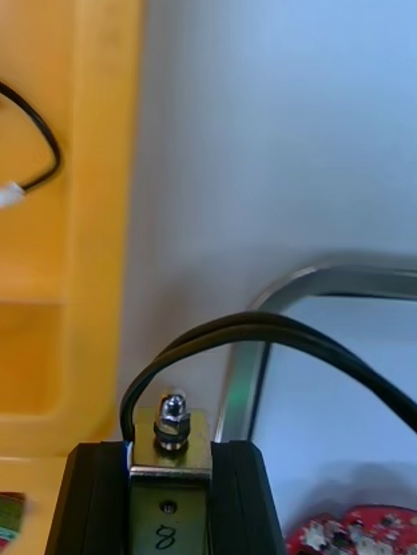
Is point (308, 421) nearer to the point the photo was taken from than the tray located at (396, 278)?
No
